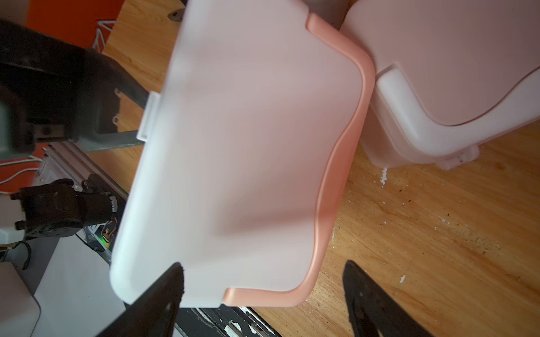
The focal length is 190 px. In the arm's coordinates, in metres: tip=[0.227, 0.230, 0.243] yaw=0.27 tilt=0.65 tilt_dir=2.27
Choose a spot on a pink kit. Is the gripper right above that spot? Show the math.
Pink kit: at (438, 58)
Where the gripper would land: (307, 214)
Offset right in the picture: about 0.117 m
Offset up in the picture: about 0.135 m
Picture right, in the arm's axes = (cos(yaw), sin(yaw)) = (cos(0.27), sin(0.27)) = (0.964, 0.267)
Picture up, in the arm's axes = (-sin(yaw), cos(yaw)) = (-0.267, 0.964)
Move = offset right * picture right + offset up * picture up = 0.117 * (0.964, 0.267) + 0.135 * (-0.267, 0.964) = (0.077, 0.161) m
Target = tip + move = (0.227, 0.230) + (0.077, 0.161) = (0.304, 0.391) m
Distance to move = sqrt(0.077^2 + 0.161^2) = 0.178 m
Lined up (within 0.02 m)? 0.178 >= 0.02, so no
